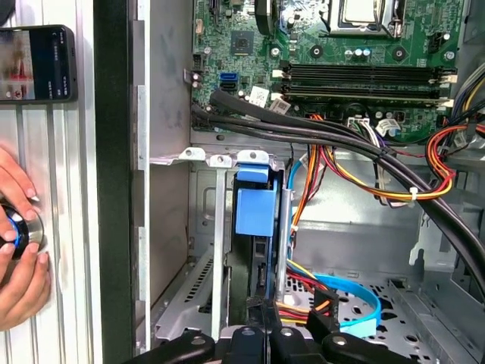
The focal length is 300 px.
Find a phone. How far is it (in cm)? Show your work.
Pixel: (34, 64)
Edges: (38, 26), (38, 101)
Span in the image = 101 - 26 = 75 px
True span ≈ 7.8 cm
Distance from the camera = focal length · true span / span in the image = 300 · 7.8 / 75 = 31.2 cm
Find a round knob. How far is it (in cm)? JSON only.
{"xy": [19, 231], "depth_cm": 34.2}
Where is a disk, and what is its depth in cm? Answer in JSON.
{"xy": [254, 251], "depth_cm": 17.6}
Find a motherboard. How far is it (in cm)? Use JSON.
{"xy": [341, 53], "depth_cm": 27.8}
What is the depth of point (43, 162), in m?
0.351
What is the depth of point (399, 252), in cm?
31.5
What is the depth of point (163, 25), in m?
0.229
